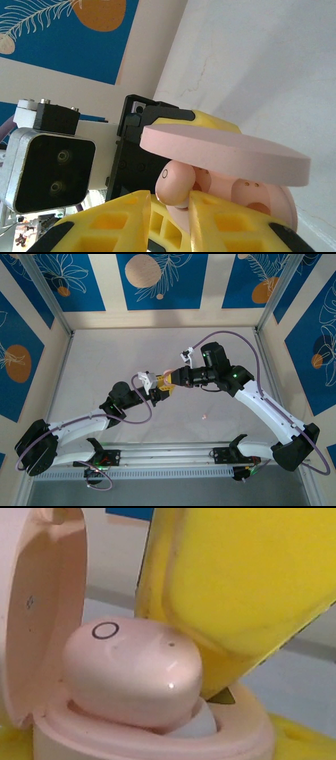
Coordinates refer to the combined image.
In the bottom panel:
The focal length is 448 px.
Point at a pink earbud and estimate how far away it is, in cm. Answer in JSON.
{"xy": [131, 675], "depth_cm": 5.9}
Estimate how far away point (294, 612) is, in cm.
5.4
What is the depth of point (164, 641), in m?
0.06
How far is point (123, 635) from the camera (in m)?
0.06
